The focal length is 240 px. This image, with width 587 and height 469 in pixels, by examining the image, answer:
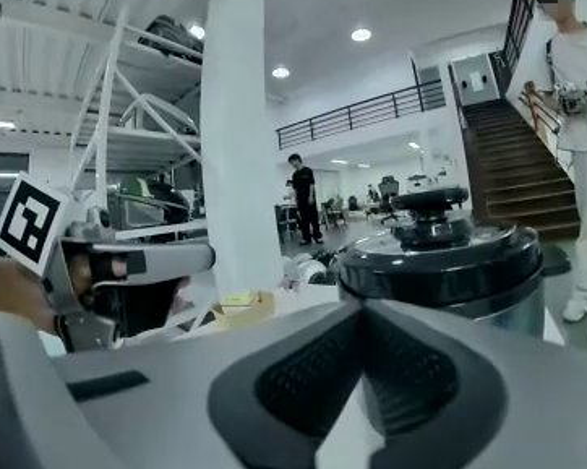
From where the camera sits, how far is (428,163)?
536.1 cm

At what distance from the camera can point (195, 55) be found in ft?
3.644

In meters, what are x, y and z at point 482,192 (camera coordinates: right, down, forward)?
(1.799, -0.340, 1.863)

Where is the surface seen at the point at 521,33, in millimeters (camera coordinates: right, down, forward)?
(3601, -3219, 1944)

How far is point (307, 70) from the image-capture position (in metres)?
6.870

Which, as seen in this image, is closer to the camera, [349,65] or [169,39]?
[169,39]

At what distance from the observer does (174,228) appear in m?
1.144

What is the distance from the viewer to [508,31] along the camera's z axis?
7.917ft

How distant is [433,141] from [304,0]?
15.868 ft

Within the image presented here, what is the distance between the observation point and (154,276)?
194mm

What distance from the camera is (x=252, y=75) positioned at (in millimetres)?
1119

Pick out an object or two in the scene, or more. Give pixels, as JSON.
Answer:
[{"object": "cooker", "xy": [448, 257]}]

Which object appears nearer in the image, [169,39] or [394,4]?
[169,39]

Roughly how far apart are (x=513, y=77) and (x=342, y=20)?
446.9 centimetres

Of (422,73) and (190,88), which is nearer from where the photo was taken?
(190,88)

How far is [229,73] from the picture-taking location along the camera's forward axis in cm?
103.7

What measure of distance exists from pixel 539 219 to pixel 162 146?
332.0 centimetres

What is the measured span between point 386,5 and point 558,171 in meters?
5.513
